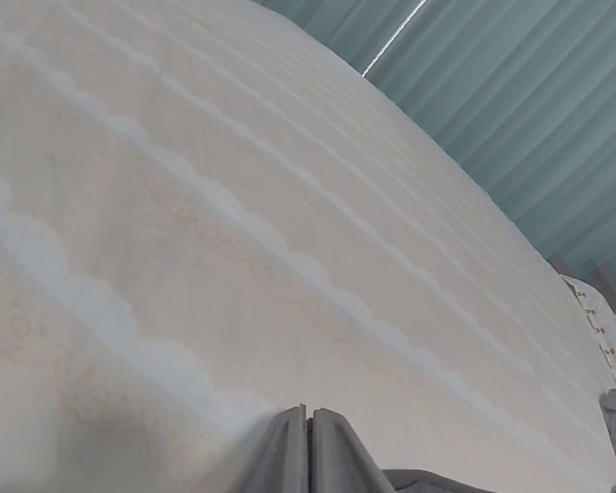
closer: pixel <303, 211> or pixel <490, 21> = Pixel <303, 211>.
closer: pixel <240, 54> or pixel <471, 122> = Pixel <240, 54>.
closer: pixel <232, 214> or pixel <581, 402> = Pixel <232, 214>.
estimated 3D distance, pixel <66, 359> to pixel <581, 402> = 0.540 m.
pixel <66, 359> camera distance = 0.068 m.
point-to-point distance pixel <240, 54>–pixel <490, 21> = 1.259 m.
